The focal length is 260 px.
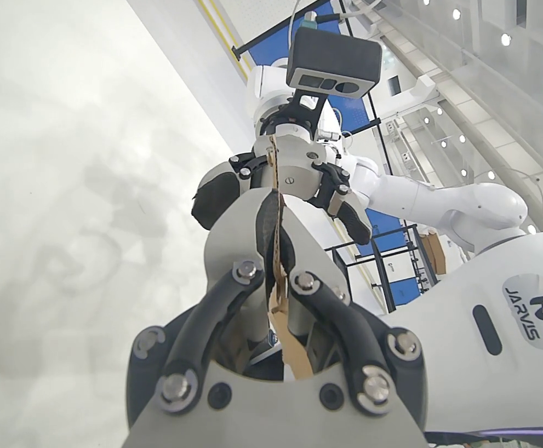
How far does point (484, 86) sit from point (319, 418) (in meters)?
5.957

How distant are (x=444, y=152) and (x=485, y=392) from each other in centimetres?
613.6

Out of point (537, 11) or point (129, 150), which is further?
point (537, 11)

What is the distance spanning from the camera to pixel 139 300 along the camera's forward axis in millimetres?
337

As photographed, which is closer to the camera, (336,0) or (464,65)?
(336,0)

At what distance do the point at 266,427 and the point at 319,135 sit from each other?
300 millimetres

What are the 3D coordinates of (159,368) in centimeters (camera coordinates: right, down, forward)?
(-2.9, 3.8, 6.9)

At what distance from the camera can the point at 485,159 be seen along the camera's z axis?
4.408 meters

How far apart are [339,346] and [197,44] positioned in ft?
8.327

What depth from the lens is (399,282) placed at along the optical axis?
3.907 m

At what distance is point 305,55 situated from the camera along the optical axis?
173mm

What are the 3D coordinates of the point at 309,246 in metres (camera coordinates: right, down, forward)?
(0.014, 0.008, 0.101)

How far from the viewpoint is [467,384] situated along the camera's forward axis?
360mm

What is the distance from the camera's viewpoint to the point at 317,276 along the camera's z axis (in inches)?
3.50

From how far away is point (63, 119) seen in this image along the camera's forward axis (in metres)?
0.303

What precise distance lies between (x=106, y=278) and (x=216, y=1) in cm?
302.1

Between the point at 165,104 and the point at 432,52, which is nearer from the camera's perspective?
the point at 165,104

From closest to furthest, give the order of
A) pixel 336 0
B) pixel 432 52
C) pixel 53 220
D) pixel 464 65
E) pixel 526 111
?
pixel 53 220, pixel 336 0, pixel 526 111, pixel 464 65, pixel 432 52

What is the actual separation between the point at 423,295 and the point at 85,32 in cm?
71.9

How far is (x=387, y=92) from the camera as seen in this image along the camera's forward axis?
5.408 metres

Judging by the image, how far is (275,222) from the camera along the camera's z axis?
12.0 cm

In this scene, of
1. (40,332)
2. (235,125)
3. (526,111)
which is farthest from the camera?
(526,111)

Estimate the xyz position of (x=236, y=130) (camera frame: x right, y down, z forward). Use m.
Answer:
(-0.299, -0.808, 2.244)
